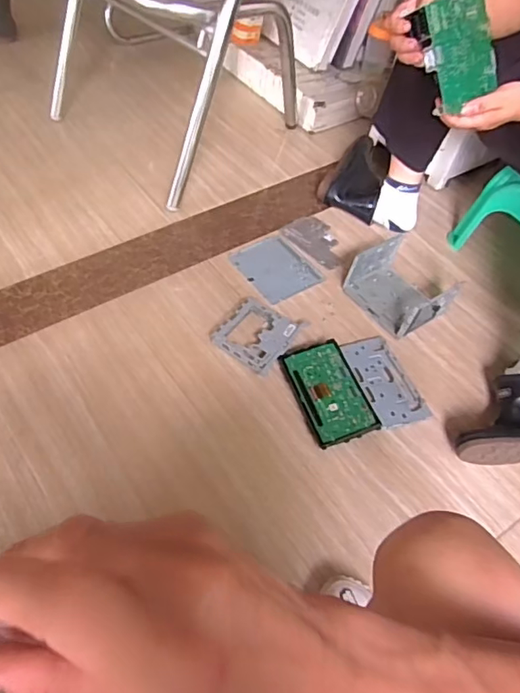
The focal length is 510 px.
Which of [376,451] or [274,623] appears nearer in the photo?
[274,623]

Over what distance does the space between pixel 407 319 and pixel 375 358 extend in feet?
0.338

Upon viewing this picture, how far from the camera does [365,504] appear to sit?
0.869 metres

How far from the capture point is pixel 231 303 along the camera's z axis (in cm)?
108.3

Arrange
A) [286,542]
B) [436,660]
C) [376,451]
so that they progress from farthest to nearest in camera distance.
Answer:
[376,451] → [286,542] → [436,660]

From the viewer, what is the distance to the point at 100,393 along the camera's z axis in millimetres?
917

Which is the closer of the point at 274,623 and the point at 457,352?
the point at 274,623

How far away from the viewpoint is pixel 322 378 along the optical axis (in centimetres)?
97.3

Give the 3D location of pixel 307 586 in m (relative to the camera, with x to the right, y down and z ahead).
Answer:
(0.069, 0.364, 0.764)

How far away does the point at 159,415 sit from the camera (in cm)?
90.0

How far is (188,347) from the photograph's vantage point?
3.297ft

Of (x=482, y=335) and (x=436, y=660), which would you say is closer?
(x=436, y=660)

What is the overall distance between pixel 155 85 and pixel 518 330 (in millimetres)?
1279

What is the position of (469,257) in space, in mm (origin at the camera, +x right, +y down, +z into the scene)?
(476, -203, 1241)

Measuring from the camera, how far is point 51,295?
3.444 feet

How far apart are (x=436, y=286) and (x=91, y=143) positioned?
3.157 feet

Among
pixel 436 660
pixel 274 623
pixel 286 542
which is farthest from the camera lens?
pixel 286 542

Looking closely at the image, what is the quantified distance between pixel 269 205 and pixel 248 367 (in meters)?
0.521

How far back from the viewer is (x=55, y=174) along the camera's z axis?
127.2 cm

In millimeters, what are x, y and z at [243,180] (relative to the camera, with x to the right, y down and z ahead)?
(-50, -435, 1365)

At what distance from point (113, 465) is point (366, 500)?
43.3 centimetres

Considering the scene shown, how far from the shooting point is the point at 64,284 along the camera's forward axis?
1073mm

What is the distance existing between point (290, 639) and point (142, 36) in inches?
72.71
